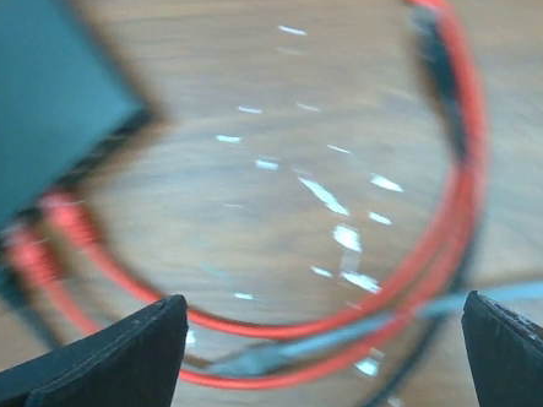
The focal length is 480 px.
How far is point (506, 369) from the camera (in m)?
0.111
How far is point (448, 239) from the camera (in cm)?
25.0
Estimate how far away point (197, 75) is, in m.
0.266
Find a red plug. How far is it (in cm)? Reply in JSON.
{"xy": [65, 211], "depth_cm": 26.2}
